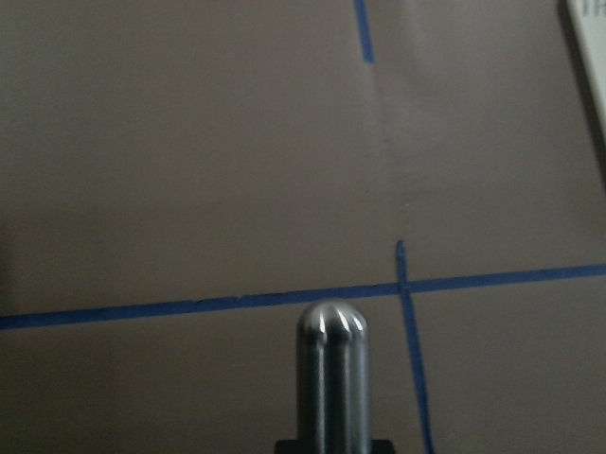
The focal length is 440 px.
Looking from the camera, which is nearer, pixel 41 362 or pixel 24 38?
pixel 41 362

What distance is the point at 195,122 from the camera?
374mm

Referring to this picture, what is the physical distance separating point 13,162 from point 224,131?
16.5 centimetres

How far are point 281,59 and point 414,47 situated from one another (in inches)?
5.31

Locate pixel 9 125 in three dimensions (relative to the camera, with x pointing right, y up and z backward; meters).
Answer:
(-0.233, 0.083, -0.348)

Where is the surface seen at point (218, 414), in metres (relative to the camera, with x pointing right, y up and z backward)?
(-0.063, -0.137, -0.326)

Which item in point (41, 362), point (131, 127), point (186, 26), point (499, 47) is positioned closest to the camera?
point (41, 362)

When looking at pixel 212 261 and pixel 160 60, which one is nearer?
pixel 212 261

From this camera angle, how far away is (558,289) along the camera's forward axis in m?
0.40

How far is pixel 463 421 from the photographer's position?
0.35 m

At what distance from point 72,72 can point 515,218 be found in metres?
0.41

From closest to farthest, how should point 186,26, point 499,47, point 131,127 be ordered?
point 131,127 < point 186,26 < point 499,47

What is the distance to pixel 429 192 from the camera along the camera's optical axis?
1.300 feet

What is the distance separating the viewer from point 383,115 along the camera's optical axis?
16.06 inches

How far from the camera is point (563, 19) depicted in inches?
18.59

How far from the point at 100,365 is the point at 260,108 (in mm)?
243

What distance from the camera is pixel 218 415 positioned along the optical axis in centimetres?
32.5

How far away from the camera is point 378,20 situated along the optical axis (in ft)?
1.43

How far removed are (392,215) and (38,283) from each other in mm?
285

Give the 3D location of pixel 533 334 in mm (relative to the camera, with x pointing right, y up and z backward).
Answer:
(200, -91, -383)

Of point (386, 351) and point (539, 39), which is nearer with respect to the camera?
point (386, 351)

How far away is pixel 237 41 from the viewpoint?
40.0 centimetres

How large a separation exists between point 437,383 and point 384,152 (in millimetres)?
202
